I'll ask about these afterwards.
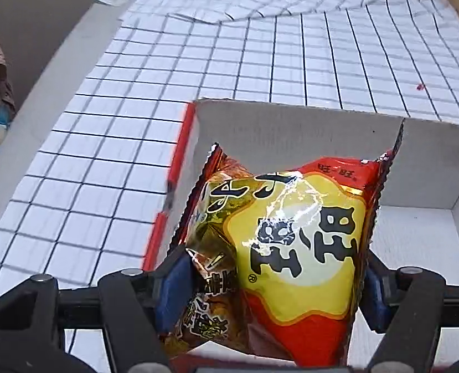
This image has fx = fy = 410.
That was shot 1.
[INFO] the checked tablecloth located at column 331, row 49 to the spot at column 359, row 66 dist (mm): 61
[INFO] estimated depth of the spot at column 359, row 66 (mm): 596
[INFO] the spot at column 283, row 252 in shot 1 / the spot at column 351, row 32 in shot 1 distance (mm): 660
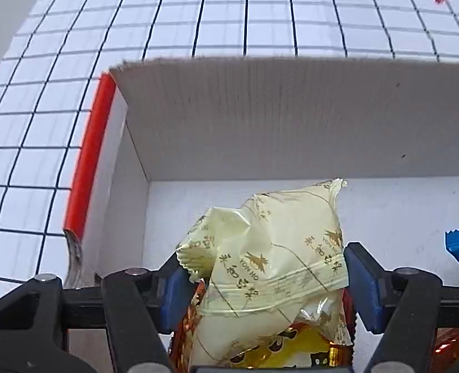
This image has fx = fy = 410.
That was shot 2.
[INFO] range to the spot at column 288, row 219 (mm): 141
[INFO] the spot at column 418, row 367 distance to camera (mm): 60
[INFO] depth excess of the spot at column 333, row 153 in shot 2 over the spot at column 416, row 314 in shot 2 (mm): 183
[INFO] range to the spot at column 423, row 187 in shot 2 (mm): 278
